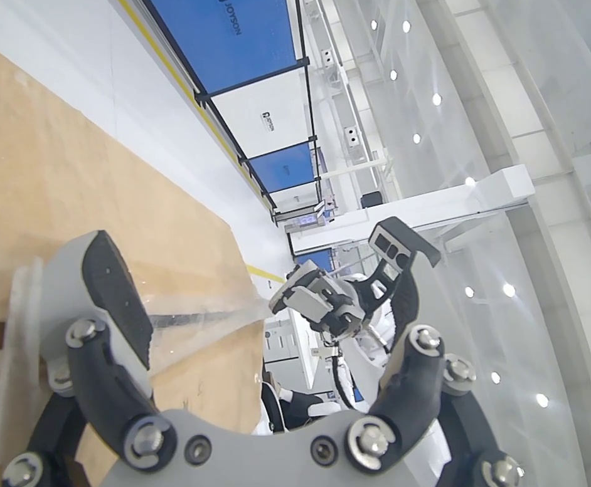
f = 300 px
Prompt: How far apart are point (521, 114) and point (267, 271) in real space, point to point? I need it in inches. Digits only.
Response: 228.1

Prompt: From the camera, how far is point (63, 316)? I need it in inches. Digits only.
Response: 2.8

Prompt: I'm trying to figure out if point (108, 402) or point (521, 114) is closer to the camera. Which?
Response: point (108, 402)

